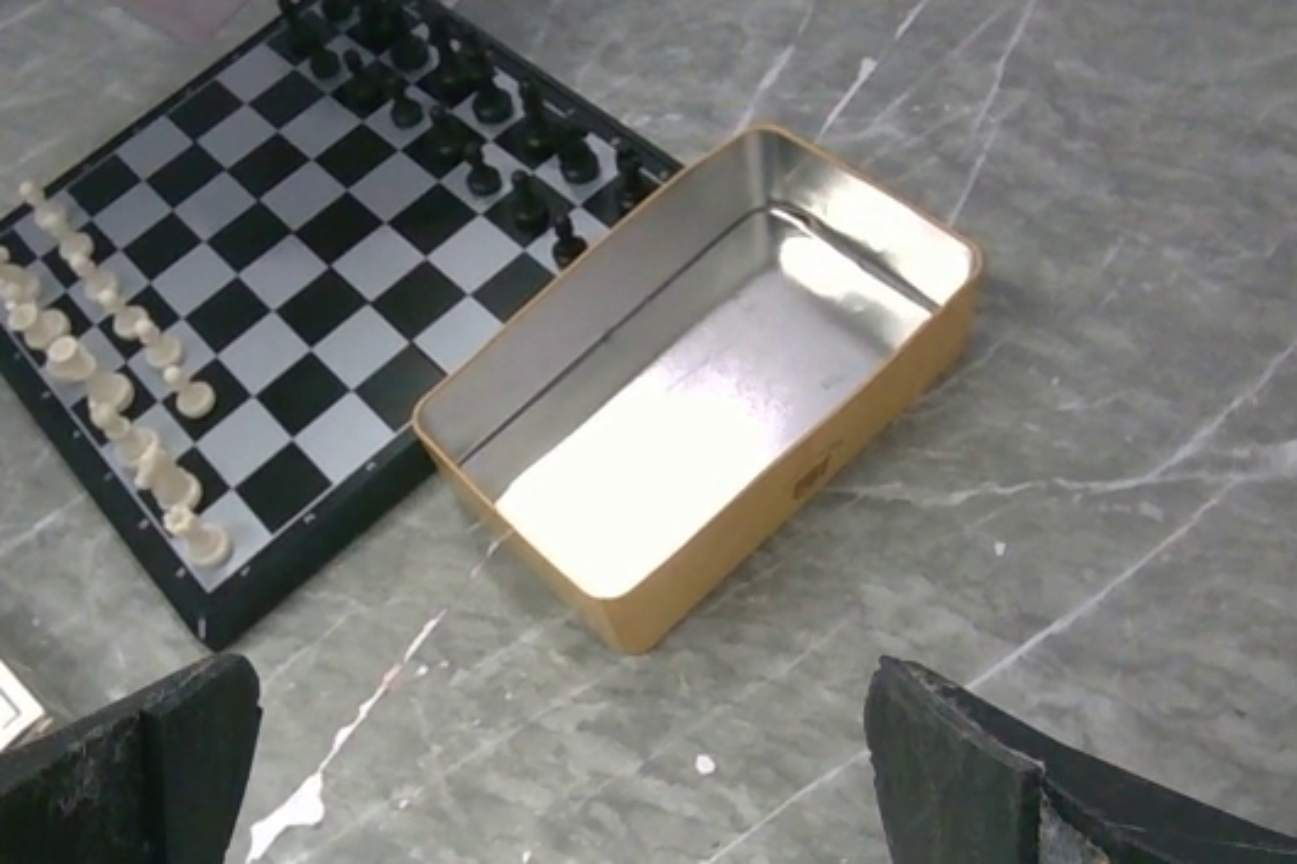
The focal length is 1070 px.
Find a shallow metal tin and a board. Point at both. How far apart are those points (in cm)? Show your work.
Shallow metal tin: at (698, 373), depth ≈ 42.8 cm
Board: at (287, 223), depth ≈ 49.1 cm
Gap across the image ≈ 20.1 cm
Depth gap = 49.1 - 42.8 = 6.3 cm
Straight-line distance = √(gap across the image² + depth gap²) = √(20.1² + 6.3²) = 21.1 cm
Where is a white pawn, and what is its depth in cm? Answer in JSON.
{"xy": [201, 537], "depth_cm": 41.5}
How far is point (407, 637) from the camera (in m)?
0.407
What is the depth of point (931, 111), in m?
0.472
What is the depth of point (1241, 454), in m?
0.377
